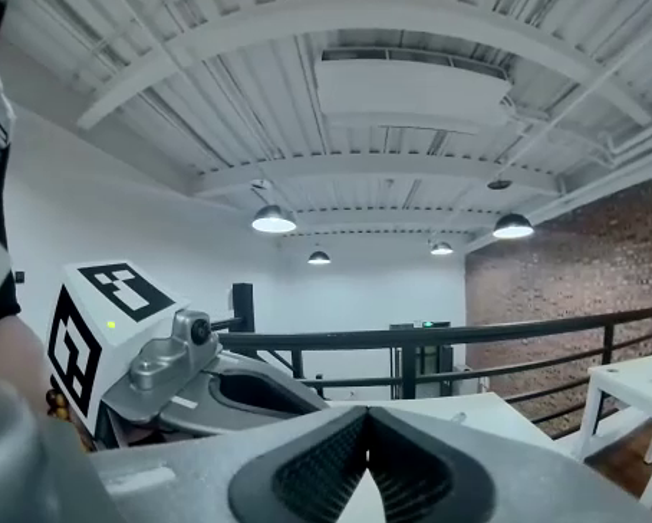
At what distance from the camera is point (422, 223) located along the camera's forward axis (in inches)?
177.55

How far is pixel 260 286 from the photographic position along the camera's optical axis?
533.2cm

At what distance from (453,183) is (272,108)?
9.692 feet

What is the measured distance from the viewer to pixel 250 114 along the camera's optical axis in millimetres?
2201

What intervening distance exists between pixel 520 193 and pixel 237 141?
4.68 metres

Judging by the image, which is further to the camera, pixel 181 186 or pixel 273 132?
pixel 181 186

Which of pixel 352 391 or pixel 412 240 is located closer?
pixel 352 391

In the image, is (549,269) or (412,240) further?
(412,240)

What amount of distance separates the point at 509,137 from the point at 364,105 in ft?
6.21

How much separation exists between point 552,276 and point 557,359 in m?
3.08

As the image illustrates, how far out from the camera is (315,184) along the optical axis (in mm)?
3807

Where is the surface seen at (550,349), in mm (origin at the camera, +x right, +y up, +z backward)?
(3784, -1380, -2285)

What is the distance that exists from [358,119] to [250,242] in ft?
12.51

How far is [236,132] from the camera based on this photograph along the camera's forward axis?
2.49 m

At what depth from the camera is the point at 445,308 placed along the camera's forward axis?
575.7 centimetres

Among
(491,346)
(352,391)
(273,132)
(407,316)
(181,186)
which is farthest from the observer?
(407,316)

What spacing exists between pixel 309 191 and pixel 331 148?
1307mm

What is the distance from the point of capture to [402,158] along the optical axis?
272.4 cm

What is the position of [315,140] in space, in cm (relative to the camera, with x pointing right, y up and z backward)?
(-17.1, 152.3, -266.1)

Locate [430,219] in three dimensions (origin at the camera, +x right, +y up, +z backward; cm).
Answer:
(225.8, 100.2, -448.0)

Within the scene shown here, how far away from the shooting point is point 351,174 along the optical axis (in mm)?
2833

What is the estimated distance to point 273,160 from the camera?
307.5 cm

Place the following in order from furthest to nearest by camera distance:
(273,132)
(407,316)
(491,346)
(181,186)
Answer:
(407,316) > (491,346) > (181,186) > (273,132)
